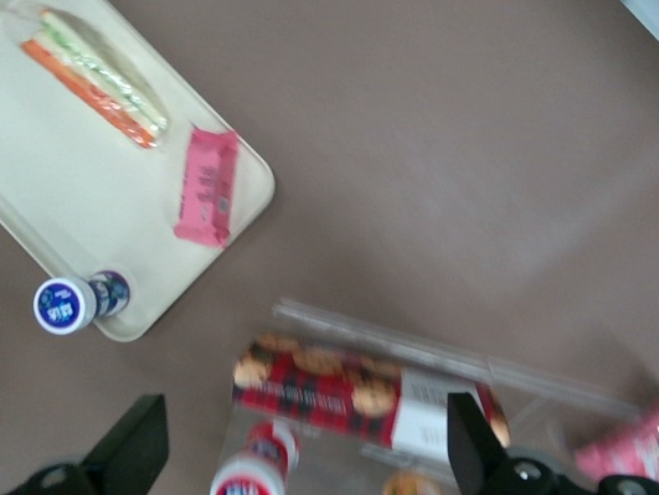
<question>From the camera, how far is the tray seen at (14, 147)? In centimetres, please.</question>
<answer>55.2</answer>
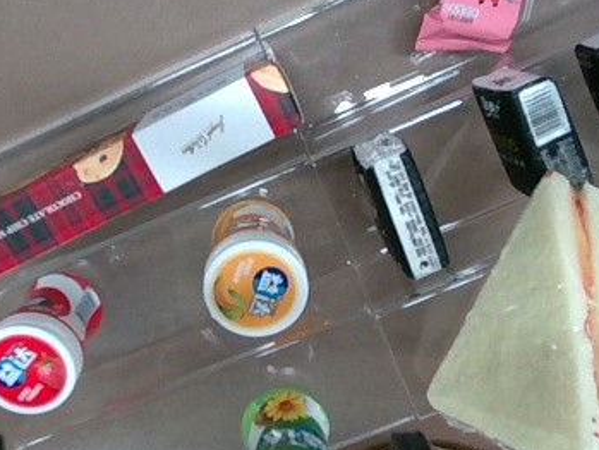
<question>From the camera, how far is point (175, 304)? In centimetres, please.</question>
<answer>50.7</answer>
